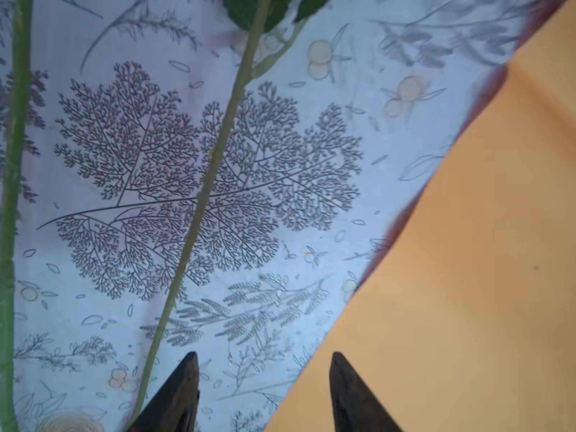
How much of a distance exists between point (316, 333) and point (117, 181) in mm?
133

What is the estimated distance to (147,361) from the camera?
129 millimetres

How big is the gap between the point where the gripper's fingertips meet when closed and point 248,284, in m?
0.046

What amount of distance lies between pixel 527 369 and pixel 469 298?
81 millimetres

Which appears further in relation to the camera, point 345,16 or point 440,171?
point 440,171

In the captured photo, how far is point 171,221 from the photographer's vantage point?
0.116 m

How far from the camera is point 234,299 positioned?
5.17 inches

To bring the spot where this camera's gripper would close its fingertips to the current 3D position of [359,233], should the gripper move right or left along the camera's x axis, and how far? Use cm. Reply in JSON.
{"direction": "right", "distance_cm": 4.8}

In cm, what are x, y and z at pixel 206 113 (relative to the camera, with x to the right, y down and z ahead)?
(-3.8, -4.4, 10.9)

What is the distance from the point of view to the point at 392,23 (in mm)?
116

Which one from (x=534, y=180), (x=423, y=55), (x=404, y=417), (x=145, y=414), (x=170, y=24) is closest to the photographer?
(x=145, y=414)

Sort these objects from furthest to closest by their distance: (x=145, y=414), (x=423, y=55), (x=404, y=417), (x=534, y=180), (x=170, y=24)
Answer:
(x=404, y=417)
(x=534, y=180)
(x=423, y=55)
(x=170, y=24)
(x=145, y=414)

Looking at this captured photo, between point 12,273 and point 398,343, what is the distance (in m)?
0.219

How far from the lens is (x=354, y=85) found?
119 mm

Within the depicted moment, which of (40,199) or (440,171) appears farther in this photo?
(440,171)

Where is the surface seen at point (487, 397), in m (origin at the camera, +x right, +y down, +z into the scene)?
(0.144, 0.123, 0.184)

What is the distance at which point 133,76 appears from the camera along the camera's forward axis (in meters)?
0.101

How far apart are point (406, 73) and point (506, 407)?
23.2cm

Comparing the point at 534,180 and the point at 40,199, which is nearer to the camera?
the point at 40,199

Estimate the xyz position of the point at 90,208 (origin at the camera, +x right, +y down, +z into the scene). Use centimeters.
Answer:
(-9.5, -0.3, 10.7)

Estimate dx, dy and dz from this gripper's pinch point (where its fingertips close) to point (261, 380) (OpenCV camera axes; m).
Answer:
(-0.008, 0.042, 0.055)

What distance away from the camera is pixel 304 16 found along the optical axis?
4.29 inches

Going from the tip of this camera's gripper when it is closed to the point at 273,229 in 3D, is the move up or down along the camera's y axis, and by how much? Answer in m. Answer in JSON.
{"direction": "up", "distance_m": 0.047}

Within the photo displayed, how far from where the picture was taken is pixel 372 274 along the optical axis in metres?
0.143

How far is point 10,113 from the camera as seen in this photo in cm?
9.4

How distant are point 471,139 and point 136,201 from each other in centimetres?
17.1

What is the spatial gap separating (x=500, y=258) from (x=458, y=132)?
0.260 ft
